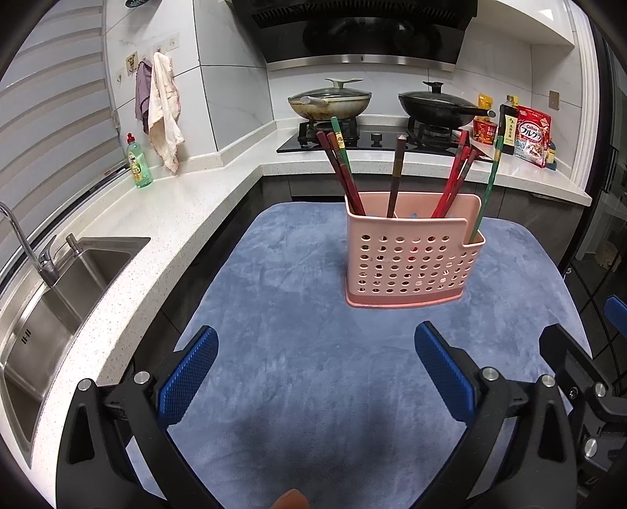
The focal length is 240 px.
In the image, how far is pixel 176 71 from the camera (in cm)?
49.5

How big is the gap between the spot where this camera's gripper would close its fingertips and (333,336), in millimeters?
182

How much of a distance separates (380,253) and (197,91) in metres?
0.710

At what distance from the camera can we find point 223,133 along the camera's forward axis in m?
0.695

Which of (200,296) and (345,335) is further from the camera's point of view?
(200,296)

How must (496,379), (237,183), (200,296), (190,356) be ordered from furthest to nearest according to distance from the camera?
1. (237,183)
2. (200,296)
3. (190,356)
4. (496,379)

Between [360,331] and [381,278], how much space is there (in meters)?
0.074

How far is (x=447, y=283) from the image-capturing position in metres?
0.296

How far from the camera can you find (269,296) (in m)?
0.358

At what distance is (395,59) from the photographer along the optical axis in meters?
0.765

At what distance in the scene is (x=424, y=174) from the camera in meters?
0.611

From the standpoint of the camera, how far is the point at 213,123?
627 mm

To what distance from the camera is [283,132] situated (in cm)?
102.6

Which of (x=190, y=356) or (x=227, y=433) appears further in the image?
(x=227, y=433)

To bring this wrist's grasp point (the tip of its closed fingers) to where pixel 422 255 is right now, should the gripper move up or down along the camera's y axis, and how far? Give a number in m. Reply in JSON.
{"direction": "up", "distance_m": 0.033}

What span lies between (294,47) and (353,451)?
125.9 centimetres

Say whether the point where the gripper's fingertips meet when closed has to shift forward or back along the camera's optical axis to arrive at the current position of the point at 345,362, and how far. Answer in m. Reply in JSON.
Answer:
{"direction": "forward", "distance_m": 0.136}

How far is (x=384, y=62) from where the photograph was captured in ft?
2.602

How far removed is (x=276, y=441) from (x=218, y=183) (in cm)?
60.4

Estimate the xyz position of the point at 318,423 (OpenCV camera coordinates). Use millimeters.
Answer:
(4, 181, 211)

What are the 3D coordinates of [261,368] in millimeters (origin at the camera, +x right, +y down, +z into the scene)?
(-64, 140, 267)

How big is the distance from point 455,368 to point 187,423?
293mm

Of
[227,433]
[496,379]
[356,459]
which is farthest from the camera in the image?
[227,433]

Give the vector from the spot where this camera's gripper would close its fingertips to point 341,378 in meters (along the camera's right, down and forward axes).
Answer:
(0.032, 0.109, 0.120)

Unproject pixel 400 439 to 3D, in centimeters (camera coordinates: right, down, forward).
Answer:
(9.0, 19.5, 18.5)

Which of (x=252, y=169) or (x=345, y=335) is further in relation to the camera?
(x=252, y=169)

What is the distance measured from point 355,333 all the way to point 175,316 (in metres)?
0.319
